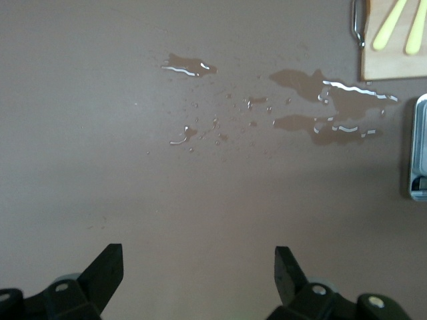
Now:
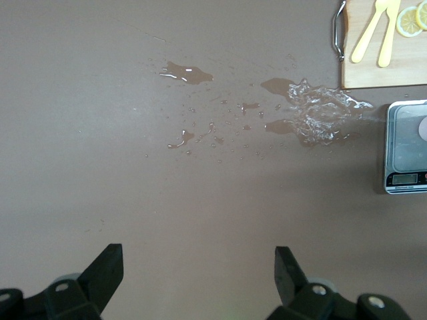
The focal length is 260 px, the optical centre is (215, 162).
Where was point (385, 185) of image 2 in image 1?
[411, 190]
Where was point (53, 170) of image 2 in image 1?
[56, 166]
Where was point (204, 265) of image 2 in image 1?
[207, 268]
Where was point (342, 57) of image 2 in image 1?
[362, 44]
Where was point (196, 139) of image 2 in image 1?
[199, 135]
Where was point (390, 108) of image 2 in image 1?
[419, 102]
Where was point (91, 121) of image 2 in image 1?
[93, 117]
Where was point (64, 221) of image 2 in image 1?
[68, 217]
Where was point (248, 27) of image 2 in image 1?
[255, 14]
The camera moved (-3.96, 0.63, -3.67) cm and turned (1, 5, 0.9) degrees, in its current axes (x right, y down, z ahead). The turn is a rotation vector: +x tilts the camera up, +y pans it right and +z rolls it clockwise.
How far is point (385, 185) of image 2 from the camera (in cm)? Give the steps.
Same point in image 1: (411, 190)
Lens distortion: small
With the camera's turn undone = (411, 190) rotated by (-1, -5, -0.9) degrees = (378, 190)
Parallax in x = 378 - 385 = -7 px, too small to triangulate
Estimated depth ~ 57.2 cm
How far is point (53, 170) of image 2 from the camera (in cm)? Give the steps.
Same point in image 1: (56, 166)
Lens distortion: small
With the camera's turn undone = (56, 166) rotated by (-1, -5, -0.9) degrees = (23, 174)
Parallax in x = 23 - 53 = -30 px
Pixels from centre = 23 - 215 = -192 px
Depth = (focal length * move right - pixels from centre * move ahead) / parallax = (260 * (-3.96) - (-192) * (-3.67)) / (-30) = (-1029.6 - 704.64) / (-30) = -1734.24 / (-30) = 57.8 cm
